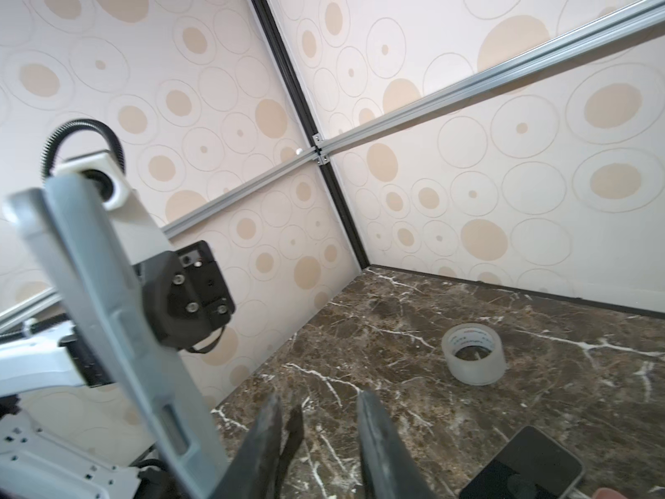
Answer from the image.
Operator: camera to point (x=202, y=302) distance pls
1. 216 millimeters 2. 475 millimeters 3. 98 millimeters 4. 1044 millimeters
Robot: 1
Operator: Point (x=259, y=146) and point (x=595, y=28): which of them is farther from the lens?
1. point (x=259, y=146) 2. point (x=595, y=28)
Robot: 1
Operator: Looking at this photo, would you say point (x=508, y=314) is nearer to the camera than point (x=414, y=419)?
1. Yes 2. No
Robot: 2
Operator: What's the depth of point (x=102, y=100) in this frame?
1. 126 millimeters 2. 211 millimeters 3. 352 millimeters 4. 588 millimeters
Robot: 4
Operator: How far back from the lens is point (x=344, y=65)?
1. 376 millimeters 2. 703 millimeters
Robot: 2
